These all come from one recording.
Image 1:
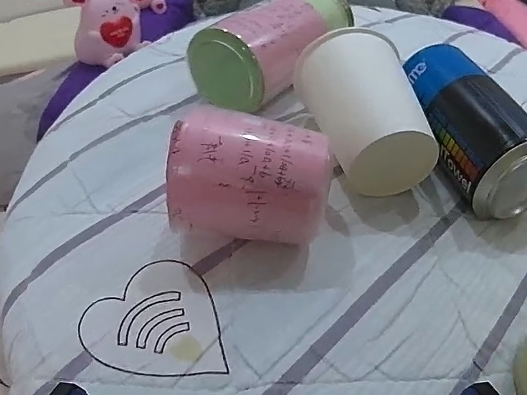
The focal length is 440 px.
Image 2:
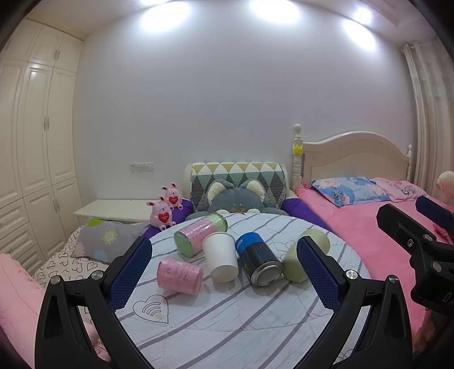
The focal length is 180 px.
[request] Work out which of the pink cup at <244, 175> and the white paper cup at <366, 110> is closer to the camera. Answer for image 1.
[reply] pink cup
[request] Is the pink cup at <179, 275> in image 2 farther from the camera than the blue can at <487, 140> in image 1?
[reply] Yes
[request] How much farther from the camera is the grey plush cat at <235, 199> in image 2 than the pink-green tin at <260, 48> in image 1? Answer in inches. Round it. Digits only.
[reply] 31
